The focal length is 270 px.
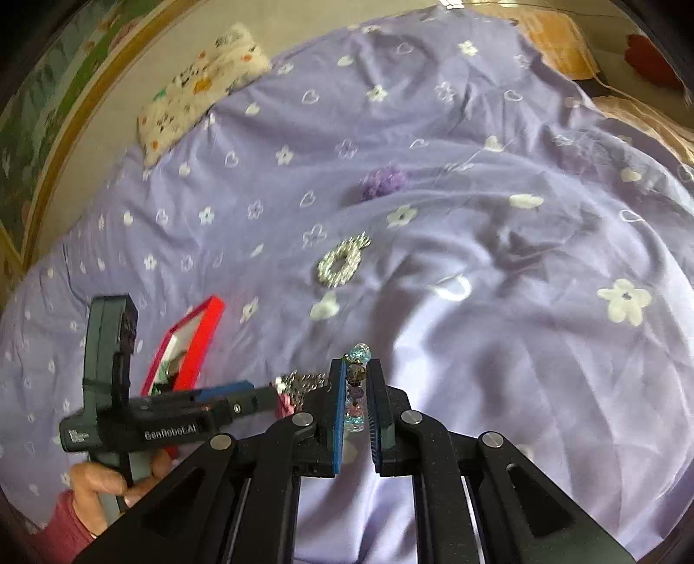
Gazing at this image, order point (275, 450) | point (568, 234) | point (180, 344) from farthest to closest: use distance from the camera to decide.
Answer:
1. point (180, 344)
2. point (568, 234)
3. point (275, 450)

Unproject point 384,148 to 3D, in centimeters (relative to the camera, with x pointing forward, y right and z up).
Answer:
(47.0, 6.4, 29.7)

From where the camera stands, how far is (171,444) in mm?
110

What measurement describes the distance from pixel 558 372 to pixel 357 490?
13.4cm

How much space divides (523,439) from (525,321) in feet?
0.242

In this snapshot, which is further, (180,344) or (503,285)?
(180,344)

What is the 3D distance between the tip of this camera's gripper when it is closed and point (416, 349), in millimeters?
59

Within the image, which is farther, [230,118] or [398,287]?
[230,118]

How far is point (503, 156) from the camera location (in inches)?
12.56

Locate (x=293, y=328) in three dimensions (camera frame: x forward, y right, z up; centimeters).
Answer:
(28.3, -6.4, -3.3)

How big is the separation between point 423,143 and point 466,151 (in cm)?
9.8

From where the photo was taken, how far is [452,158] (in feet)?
1.219

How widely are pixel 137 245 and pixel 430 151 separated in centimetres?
77.4

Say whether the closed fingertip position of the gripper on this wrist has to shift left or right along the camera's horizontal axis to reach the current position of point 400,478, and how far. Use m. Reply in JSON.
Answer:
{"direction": "right", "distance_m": 0.026}

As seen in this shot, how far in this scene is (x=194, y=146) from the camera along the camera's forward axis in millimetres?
514

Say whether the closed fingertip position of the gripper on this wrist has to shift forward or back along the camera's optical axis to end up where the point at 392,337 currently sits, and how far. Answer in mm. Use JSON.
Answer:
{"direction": "forward", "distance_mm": 56}

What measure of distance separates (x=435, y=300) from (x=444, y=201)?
15.8cm

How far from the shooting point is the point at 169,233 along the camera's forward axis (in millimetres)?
561

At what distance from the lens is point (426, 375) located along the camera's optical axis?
16.1 centimetres

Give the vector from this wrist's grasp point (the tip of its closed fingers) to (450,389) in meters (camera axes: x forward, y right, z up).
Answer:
(0.022, 0.060, -0.020)

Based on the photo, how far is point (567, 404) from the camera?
103 millimetres

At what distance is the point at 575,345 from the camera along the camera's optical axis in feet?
0.386

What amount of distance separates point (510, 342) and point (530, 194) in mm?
177

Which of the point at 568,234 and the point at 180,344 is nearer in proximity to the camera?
the point at 568,234

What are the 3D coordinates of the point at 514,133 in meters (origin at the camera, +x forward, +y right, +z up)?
(0.358, 0.300, 0.305)

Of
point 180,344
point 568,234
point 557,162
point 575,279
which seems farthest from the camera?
point 180,344

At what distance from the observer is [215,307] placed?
0.408 metres
